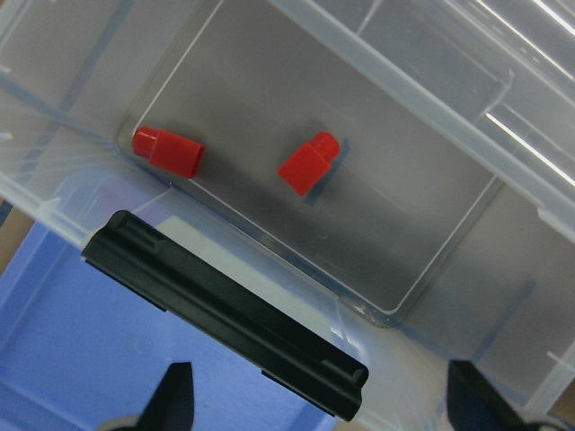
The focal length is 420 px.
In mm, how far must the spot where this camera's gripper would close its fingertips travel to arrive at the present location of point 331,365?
93

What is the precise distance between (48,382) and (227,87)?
33.7 centimetres

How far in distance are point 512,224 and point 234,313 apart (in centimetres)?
31.2

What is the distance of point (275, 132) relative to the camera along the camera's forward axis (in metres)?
0.390

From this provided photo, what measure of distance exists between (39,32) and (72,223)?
110mm

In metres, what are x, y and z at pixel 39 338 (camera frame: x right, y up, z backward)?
(-0.245, -0.120, -0.402)

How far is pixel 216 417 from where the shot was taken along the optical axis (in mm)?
425

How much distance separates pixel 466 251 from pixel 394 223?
0.079 m

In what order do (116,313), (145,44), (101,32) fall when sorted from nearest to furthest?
(101,32)
(145,44)
(116,313)

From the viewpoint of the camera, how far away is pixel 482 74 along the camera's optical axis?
395mm

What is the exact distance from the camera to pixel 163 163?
1.160ft

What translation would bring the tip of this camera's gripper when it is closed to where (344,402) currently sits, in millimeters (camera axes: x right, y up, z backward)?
(19, -51, -82)

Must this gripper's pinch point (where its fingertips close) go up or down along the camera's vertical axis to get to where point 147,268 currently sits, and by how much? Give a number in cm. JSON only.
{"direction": "up", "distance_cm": 2.9}

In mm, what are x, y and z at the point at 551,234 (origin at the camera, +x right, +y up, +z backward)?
(261, -20, -416)

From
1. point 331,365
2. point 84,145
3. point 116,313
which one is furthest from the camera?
point 116,313

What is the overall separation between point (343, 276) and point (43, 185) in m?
0.271

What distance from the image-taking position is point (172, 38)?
0.374m

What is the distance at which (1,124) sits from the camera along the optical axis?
0.778 feet

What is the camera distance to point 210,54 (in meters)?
0.378

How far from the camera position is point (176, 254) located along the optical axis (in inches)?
9.30

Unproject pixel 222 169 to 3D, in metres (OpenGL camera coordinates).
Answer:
(-0.065, 0.043, -0.391)

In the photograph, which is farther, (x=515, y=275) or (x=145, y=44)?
(x=515, y=275)

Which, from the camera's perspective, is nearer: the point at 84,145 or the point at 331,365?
the point at 331,365

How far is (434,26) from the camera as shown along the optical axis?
0.387 m

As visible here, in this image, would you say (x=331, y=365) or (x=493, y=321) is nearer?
(x=331, y=365)

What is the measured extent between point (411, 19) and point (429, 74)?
5.3 cm

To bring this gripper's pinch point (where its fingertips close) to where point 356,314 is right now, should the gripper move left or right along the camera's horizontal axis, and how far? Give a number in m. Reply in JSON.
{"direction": "right", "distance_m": 0.052}
